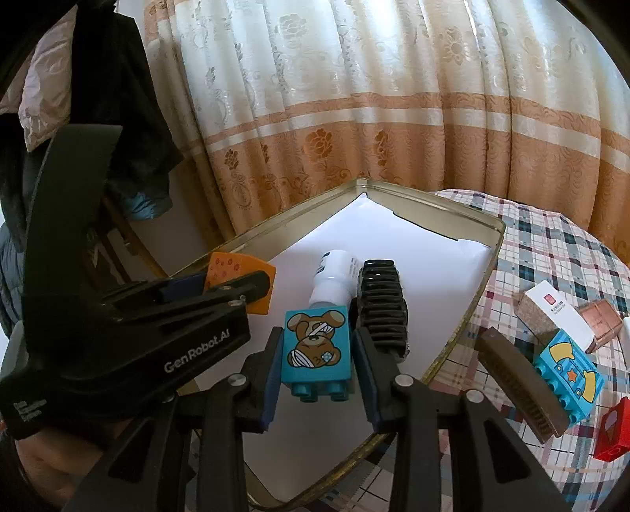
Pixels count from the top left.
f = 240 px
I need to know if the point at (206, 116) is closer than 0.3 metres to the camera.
no

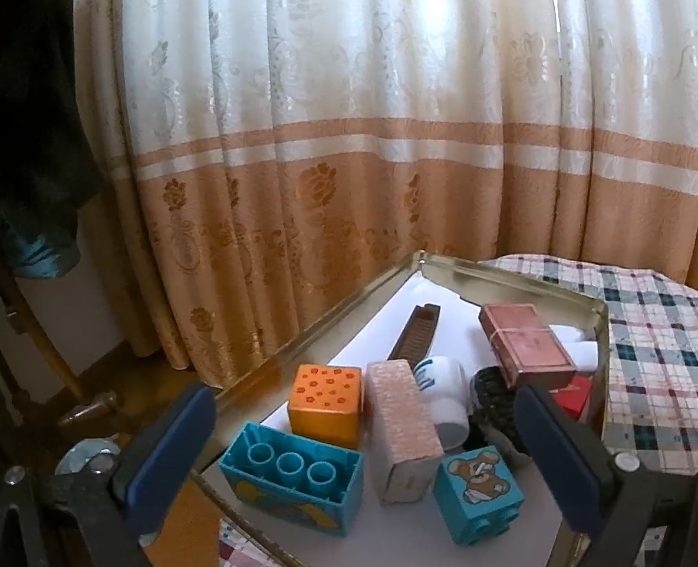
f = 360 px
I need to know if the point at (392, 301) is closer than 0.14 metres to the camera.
no

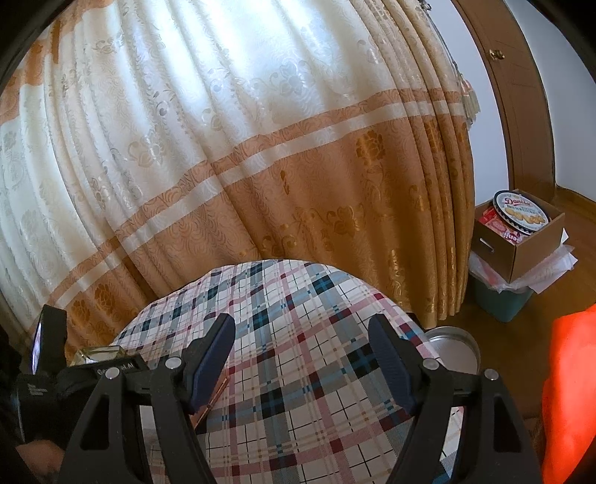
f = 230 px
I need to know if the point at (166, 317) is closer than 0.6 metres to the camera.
yes

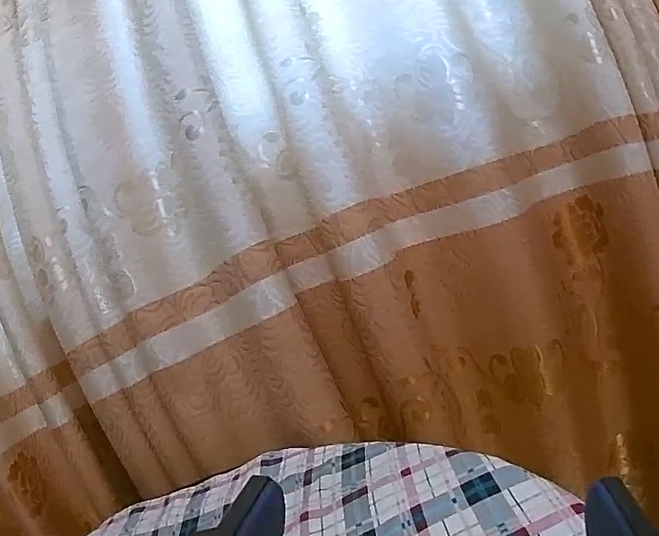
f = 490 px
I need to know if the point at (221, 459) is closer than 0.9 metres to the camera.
yes

